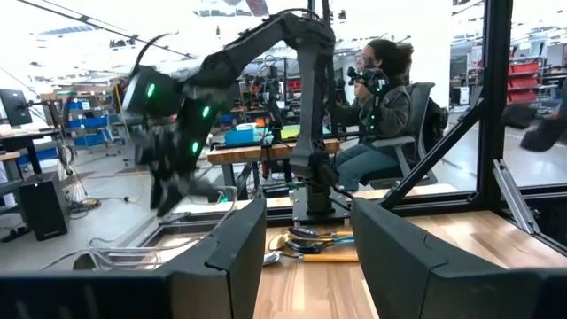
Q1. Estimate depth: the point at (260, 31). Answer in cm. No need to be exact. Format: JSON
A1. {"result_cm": 51}

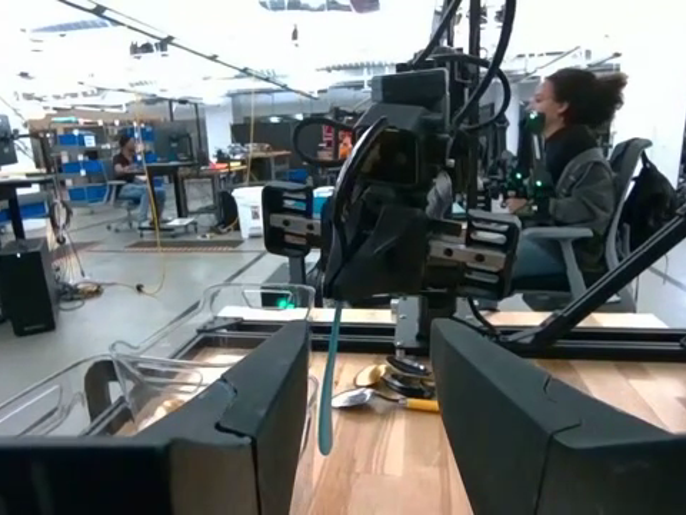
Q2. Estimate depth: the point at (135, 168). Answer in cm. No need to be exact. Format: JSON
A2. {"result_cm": 527}

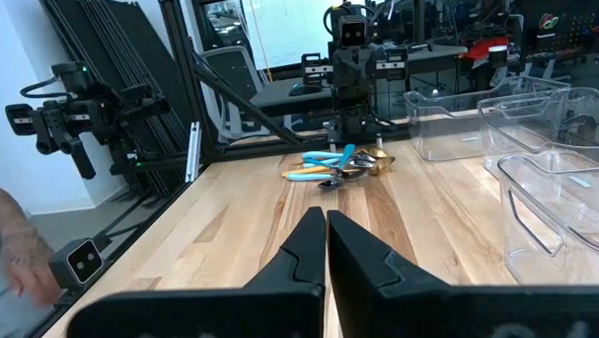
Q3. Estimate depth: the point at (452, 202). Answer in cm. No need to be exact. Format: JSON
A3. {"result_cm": 45}

